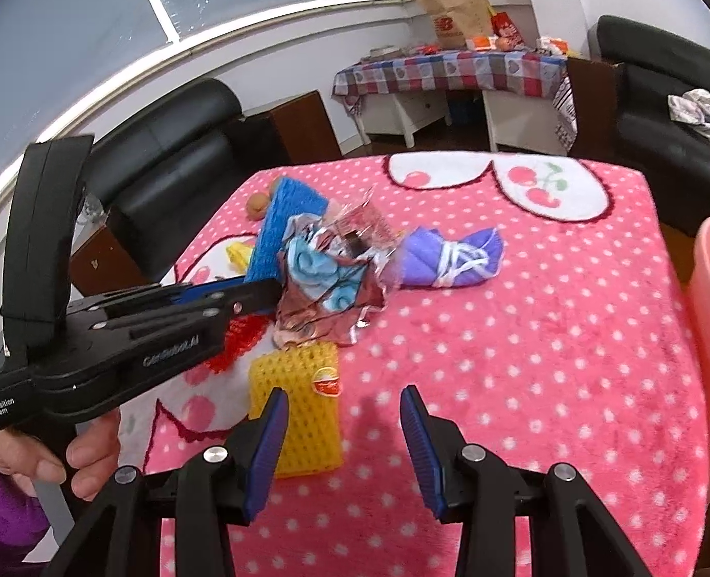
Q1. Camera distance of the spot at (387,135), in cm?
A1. 190.4 centimetres

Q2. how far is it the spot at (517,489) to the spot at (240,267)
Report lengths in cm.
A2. 26.5 centimetres

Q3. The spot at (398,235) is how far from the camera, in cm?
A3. 20.3 centimetres

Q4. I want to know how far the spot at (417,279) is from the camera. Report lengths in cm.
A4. 20.2 centimetres

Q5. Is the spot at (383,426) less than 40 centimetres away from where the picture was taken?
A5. yes

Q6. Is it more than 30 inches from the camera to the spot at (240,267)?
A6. no

